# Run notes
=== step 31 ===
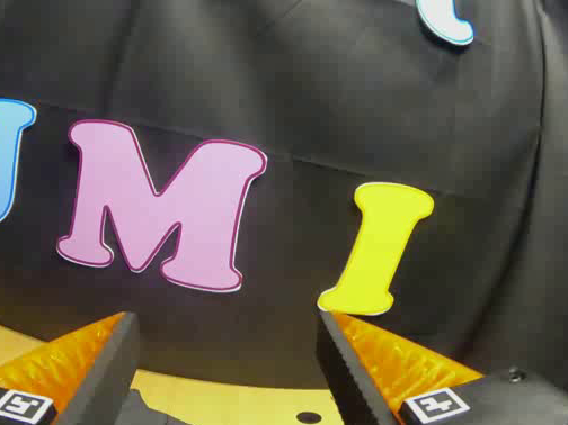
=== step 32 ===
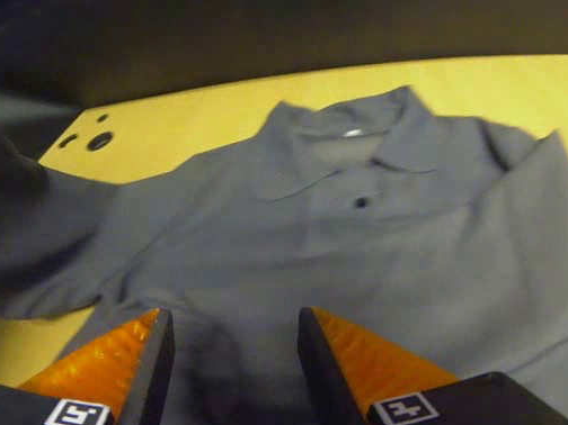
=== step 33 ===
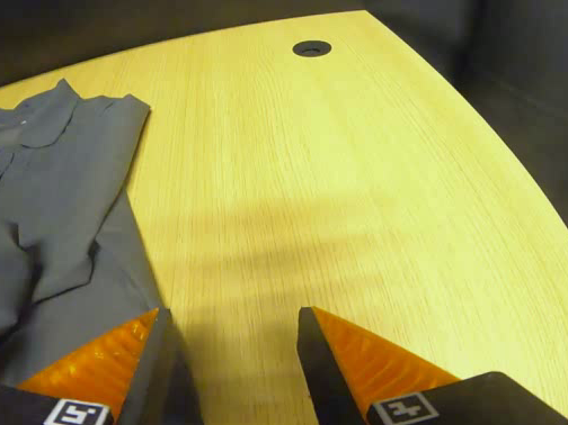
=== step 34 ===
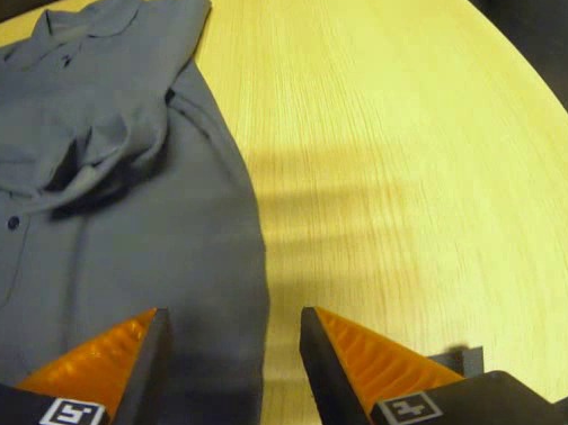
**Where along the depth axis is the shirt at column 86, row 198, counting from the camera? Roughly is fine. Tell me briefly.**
Looks like 229 mm.

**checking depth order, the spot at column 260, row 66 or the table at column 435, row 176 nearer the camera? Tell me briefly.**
The table at column 435, row 176 is closer to the camera.

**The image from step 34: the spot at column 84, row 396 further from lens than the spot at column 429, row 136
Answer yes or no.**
No

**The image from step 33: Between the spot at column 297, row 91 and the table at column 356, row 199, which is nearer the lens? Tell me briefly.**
The nearer one is the table at column 356, row 199.

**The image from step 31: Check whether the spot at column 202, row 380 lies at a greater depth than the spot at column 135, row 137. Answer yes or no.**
Yes

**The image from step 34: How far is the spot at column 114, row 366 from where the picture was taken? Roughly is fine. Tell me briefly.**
Depth: 98 mm.

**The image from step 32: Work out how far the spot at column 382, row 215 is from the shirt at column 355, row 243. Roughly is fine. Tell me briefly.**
They're about 41 mm apart.

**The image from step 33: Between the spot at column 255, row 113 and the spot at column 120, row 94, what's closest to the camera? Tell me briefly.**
Going with the spot at column 255, row 113.

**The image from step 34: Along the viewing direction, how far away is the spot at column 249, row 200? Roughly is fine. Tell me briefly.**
243 mm from the camera.

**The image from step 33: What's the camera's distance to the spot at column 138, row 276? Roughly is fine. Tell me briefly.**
Somewhere near 226 mm.

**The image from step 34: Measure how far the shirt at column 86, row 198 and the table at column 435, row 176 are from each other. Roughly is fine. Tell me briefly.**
I get 253 mm.

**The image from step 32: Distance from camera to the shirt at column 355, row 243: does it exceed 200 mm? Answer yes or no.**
Yes

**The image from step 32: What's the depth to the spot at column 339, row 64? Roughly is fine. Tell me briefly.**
Roughly 512 mm from the viewpoint.

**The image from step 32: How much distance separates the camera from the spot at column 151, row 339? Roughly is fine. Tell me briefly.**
Its depth is about 119 mm.

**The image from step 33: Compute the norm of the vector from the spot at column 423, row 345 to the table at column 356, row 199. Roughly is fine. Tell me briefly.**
134 mm

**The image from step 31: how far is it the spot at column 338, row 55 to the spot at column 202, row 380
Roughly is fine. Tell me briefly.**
They're about 839 mm apart.

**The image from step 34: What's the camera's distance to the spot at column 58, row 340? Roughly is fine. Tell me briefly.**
I'd estimate 197 mm.

